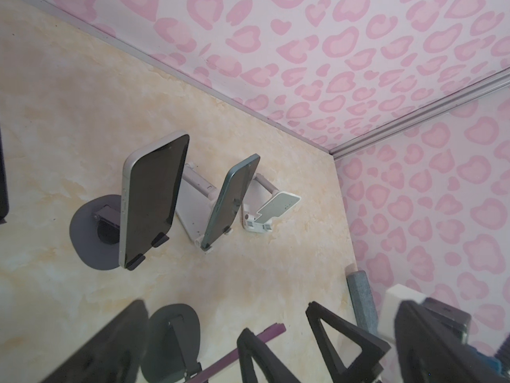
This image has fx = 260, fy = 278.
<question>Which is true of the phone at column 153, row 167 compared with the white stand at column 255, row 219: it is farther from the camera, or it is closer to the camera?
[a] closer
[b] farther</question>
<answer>a</answer>
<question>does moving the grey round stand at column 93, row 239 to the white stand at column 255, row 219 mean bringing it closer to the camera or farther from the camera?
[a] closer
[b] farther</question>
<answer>b</answer>
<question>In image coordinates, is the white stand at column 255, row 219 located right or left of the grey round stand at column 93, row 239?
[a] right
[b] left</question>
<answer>a</answer>
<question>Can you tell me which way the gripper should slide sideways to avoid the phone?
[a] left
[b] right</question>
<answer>b</answer>
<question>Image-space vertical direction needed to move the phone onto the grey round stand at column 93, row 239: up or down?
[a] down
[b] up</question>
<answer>a</answer>
